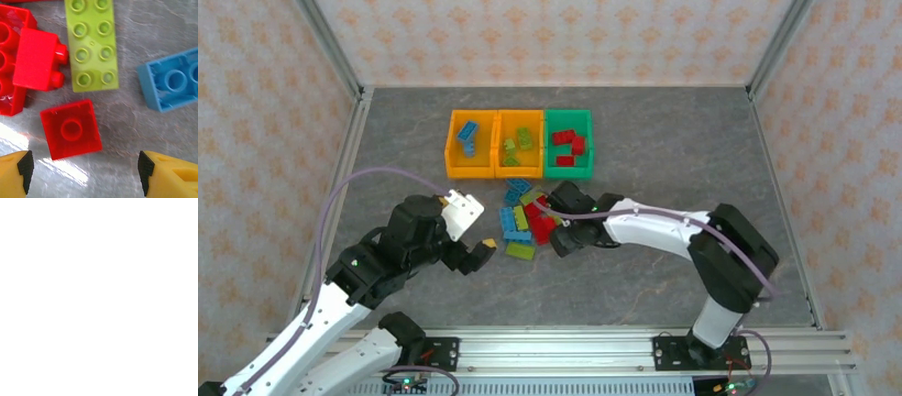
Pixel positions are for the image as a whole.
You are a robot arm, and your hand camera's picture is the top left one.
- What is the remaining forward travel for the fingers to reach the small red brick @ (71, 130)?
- 0.6 in
